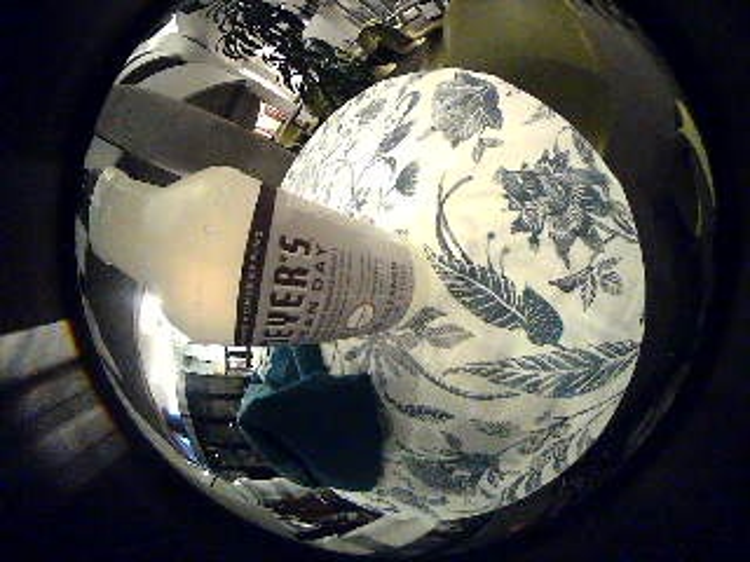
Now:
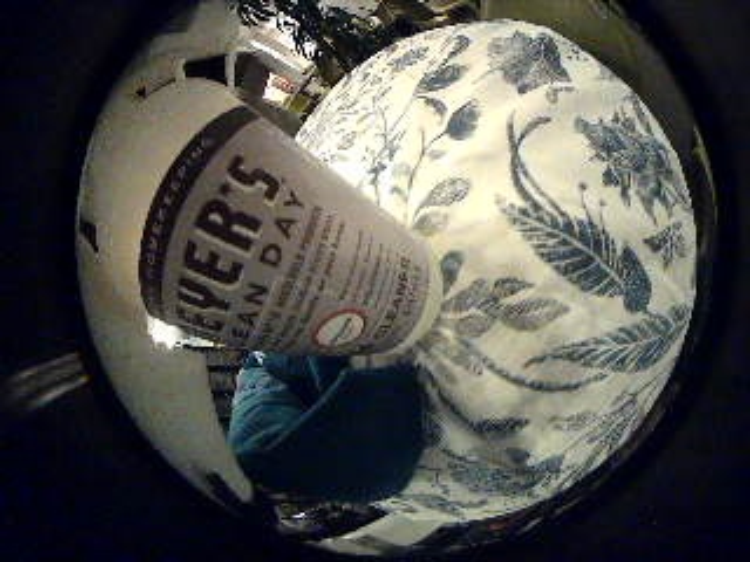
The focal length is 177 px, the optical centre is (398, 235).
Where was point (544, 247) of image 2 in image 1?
[454, 286]
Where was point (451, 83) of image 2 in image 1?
[402, 140]
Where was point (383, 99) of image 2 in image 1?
[351, 152]
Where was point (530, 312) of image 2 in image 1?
[445, 334]
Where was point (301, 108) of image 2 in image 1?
[292, 138]
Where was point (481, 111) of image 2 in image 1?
[421, 168]
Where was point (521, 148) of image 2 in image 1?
[445, 206]
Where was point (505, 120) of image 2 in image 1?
[437, 179]
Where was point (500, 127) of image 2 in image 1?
[433, 185]
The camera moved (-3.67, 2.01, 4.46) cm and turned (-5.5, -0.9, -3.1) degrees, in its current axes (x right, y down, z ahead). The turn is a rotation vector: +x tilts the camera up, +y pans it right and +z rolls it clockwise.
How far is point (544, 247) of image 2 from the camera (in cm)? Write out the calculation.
Match in image 1: (454, 286)
Lens distortion: too large to triangulate
Depth ≈ 7.5 cm
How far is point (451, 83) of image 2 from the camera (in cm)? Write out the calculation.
Match in image 1: (402, 140)
Lens distortion: too large to triangulate
Depth ≈ 13.6 cm
